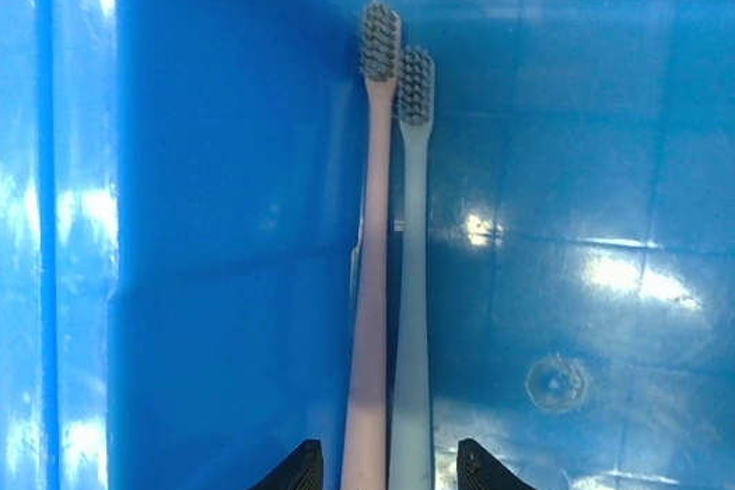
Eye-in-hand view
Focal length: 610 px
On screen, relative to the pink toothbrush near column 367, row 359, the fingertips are lower.
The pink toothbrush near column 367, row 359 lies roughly 1.3 inches from the fingertips.
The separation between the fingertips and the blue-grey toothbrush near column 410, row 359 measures 1.3 inches.
